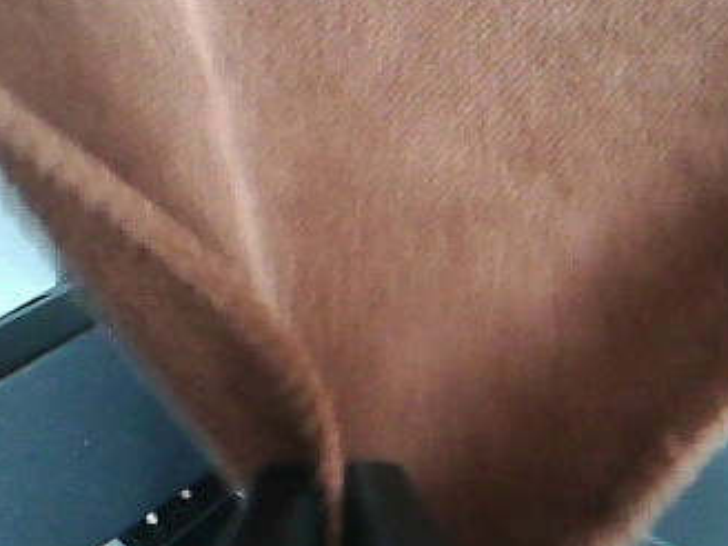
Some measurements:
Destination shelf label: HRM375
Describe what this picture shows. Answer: A close-up of a brown, towel-like cloth with folds fills most of the view, with dark gripper tips at the bottom edge and a blue-grey surface behind it.
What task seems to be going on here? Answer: The gripper seems to be handling a piece of cloth, perhaps to lift or fold it.
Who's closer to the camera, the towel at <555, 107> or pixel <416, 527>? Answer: pixel <416, 527>
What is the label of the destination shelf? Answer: The destination shelf label is HRM375.
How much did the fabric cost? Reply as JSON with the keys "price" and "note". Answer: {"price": null, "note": "The price can't be told from the photo."}
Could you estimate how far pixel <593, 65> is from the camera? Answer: roughly 179 mm
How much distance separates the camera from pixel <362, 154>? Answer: roughly 163 mm
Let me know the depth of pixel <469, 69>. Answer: roughly 173 mm
